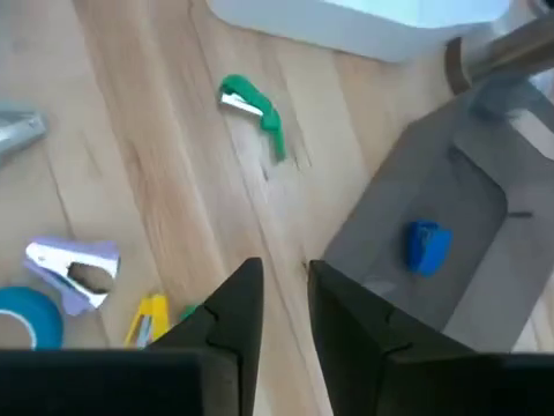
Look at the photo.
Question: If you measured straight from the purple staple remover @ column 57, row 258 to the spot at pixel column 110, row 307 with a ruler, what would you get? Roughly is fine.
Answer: Close to 47 millimetres.

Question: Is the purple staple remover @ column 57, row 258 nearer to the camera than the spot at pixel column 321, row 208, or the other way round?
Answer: It's the purple staple remover @ column 57, row 258.

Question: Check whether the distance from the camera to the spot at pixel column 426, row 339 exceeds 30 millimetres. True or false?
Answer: true

